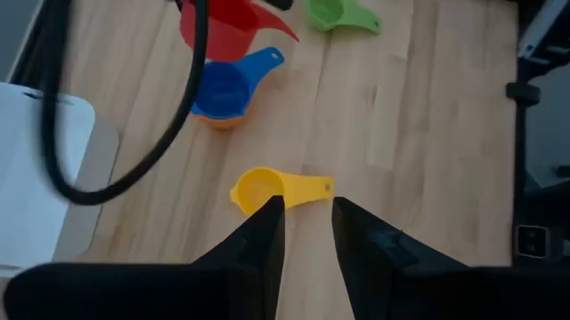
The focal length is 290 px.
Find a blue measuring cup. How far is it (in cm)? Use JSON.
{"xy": [230, 78], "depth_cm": 39.0}
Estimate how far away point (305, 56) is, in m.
0.452
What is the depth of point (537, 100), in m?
0.479
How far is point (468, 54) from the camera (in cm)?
48.7
